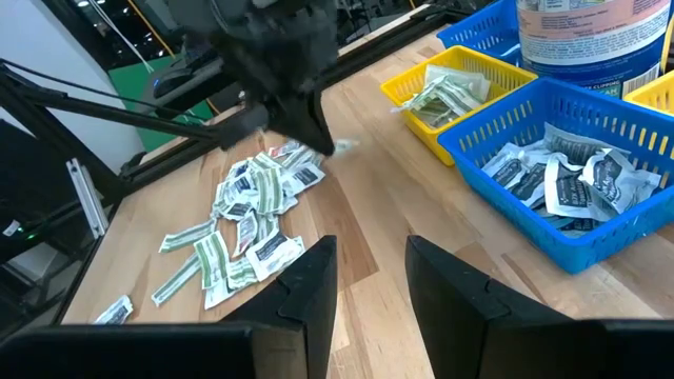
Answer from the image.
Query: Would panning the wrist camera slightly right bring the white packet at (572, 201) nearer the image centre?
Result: yes
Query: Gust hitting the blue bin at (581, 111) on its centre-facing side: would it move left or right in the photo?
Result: right
